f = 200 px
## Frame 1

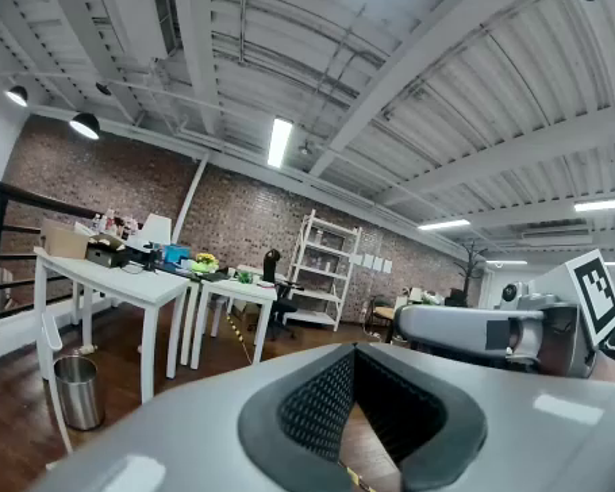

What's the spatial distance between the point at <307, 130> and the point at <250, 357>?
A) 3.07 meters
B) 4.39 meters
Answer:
A
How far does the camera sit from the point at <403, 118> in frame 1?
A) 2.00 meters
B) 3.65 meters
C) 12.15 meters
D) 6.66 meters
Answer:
A
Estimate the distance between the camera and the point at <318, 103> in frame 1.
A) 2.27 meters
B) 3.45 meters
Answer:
A
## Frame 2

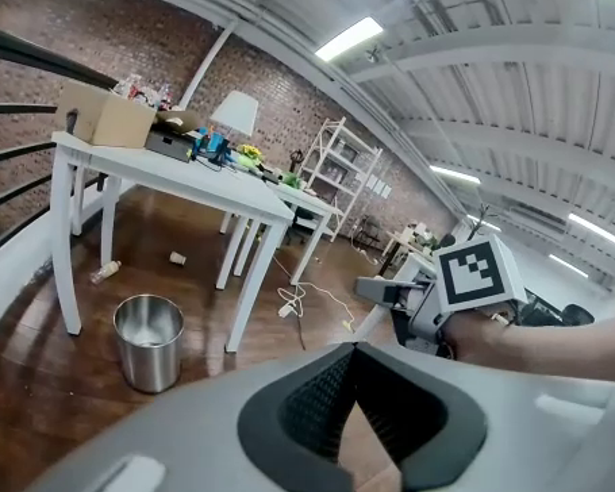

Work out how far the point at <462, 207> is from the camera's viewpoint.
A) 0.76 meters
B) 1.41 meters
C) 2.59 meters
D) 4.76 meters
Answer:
D
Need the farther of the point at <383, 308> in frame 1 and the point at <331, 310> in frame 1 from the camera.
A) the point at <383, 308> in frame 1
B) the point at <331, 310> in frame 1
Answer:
B
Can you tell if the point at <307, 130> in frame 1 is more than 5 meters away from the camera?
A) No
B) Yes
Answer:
A
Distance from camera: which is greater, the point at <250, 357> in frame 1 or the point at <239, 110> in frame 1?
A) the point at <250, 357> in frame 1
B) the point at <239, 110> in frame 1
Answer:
B
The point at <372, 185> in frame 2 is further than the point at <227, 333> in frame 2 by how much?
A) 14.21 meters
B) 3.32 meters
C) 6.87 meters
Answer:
B
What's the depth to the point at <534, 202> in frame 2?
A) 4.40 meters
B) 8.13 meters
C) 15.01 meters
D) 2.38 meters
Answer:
D
